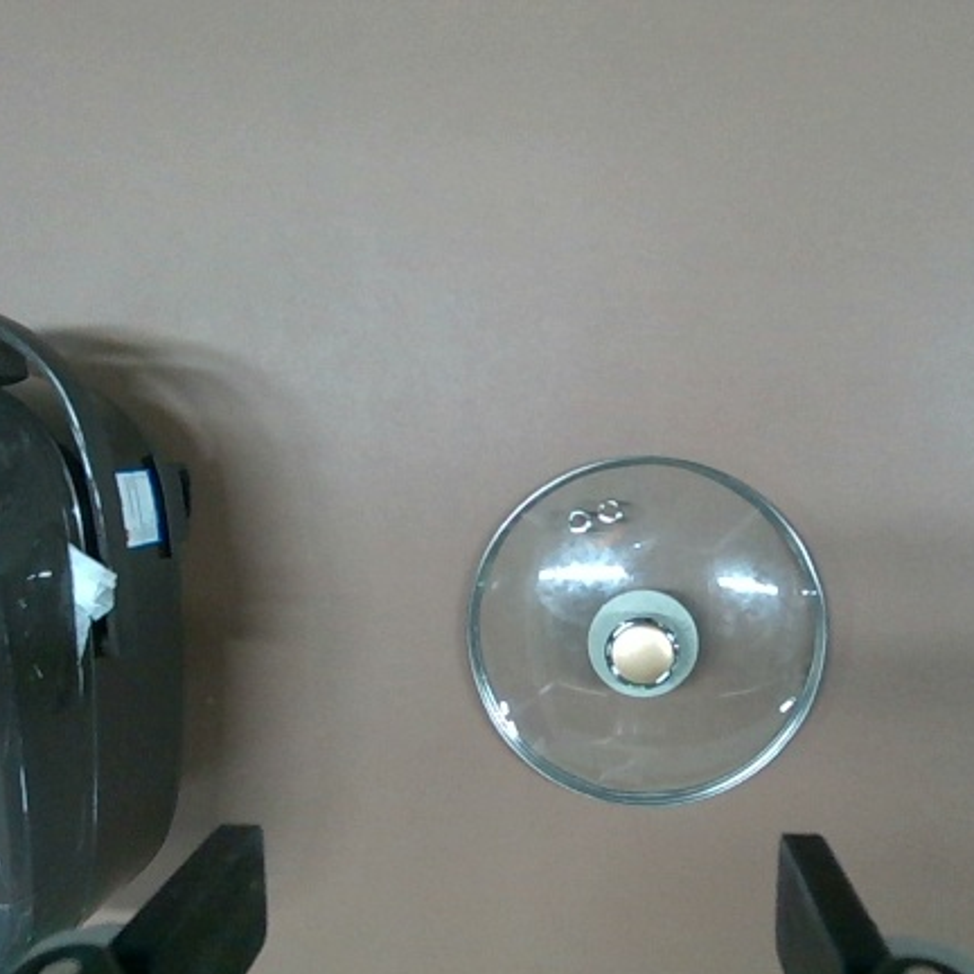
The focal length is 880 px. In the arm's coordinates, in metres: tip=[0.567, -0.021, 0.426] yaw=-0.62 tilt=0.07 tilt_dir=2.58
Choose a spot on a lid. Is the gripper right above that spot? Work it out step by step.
Lid: at (648, 603)
Spot straight below the gripper: (606, 584)
Gap right in the picture ≈ 0.027 m
Gap up in the picture ≈ -0.007 m
Picture right, in the arm's axes = (cos(yaw), sin(yaw)) = (cos(-0.62), sin(-0.62)) = (0.814, -0.581)
Picture up, in the arm's axes = (-sin(yaw), cos(yaw)) = (0.581, 0.814)
Move = gap right × picture right + gap up × picture up = 0.027 × (0.814, -0.581) + (-0.007) × (0.581, 0.814) = (0.018, -0.021) m
New position = tip + move = (0.567, -0.021) + (0.018, -0.021) = (0.585, -0.042) m
Length of the move = √(0.018² + (-0.021)²) = 0.028 m
Lined up (within 0.02 m)? 0.028 ≥ 0.02, so no
